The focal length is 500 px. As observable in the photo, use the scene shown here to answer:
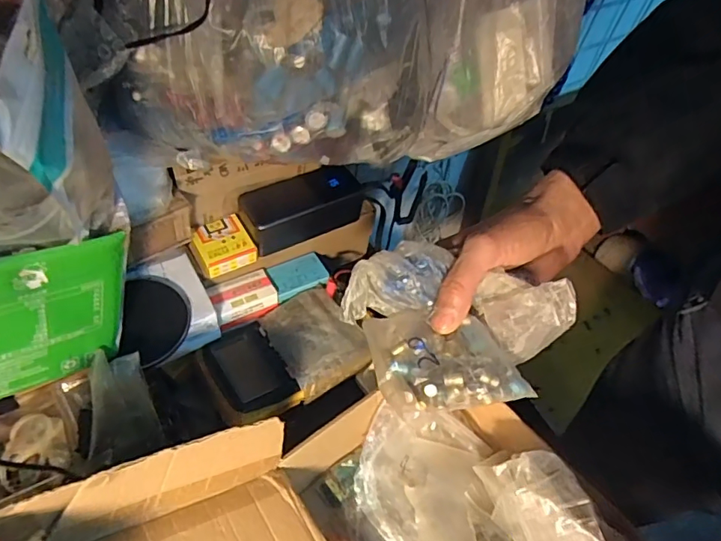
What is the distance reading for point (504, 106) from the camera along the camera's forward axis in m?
0.453

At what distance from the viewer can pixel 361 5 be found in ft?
1.039

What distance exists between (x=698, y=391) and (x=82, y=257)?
20.11 inches

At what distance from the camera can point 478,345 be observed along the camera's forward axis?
0.351m

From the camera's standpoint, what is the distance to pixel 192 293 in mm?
473

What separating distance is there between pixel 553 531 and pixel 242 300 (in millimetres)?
329

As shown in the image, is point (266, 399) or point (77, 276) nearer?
point (77, 276)

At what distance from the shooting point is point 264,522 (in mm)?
355

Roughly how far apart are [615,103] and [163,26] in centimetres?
32.8

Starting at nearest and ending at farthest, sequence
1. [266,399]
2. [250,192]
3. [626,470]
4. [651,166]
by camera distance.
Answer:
1. [651,166]
2. [266,399]
3. [250,192]
4. [626,470]

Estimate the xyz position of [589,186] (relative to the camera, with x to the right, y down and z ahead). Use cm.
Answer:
(16.1, -5.9, 37.3)

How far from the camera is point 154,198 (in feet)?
1.422

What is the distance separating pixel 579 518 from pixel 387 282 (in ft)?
0.690

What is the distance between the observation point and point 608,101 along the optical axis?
39.4 centimetres

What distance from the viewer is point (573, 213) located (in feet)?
1.235

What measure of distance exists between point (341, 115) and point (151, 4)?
14.7 cm

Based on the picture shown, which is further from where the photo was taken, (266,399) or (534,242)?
(266,399)

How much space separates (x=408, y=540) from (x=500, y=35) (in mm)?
423

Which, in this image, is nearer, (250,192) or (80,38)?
(80,38)

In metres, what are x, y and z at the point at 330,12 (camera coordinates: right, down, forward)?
(-0.019, -0.160, 0.310)

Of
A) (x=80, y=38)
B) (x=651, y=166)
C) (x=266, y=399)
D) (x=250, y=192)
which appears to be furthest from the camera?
(x=250, y=192)

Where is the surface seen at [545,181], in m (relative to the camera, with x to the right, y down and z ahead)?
(0.135, -0.065, 0.384)

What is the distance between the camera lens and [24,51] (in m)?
0.218
